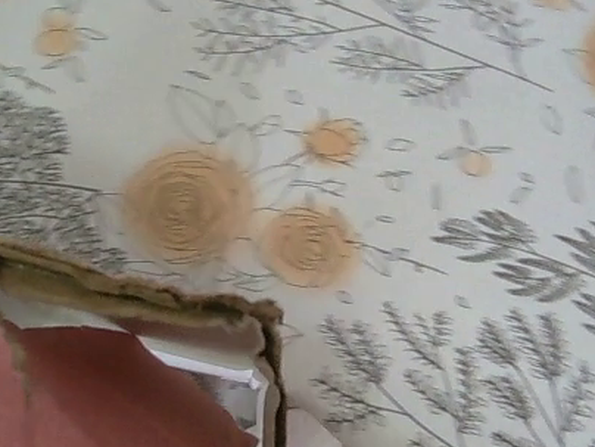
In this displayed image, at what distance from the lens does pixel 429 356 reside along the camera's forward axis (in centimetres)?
17.9

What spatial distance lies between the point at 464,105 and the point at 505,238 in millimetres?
49

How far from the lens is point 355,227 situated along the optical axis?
0.190 meters

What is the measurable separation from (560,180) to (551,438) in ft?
0.280

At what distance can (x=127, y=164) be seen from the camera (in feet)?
0.626

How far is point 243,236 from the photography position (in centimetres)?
18.6

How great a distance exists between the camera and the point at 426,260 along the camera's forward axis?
0.189 metres

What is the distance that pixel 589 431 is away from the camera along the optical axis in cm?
17.5

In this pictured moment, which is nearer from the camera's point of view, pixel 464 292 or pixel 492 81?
pixel 464 292

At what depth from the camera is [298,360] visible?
6.87 inches

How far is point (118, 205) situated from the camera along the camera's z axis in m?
0.186

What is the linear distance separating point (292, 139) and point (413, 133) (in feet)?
0.137

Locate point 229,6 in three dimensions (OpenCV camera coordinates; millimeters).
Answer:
(-25, -78, 214)

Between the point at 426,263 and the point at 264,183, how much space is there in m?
0.059

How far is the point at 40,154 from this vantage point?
7.46 inches

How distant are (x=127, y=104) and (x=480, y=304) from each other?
0.135 meters

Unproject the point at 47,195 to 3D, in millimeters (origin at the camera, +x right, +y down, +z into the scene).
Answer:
(-82, -9, 185)

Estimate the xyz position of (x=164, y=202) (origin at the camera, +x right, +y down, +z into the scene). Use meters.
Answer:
(-0.044, -0.007, 0.188)

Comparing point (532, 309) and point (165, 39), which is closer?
point (532, 309)

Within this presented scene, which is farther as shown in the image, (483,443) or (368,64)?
(368,64)

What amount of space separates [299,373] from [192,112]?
0.095 m
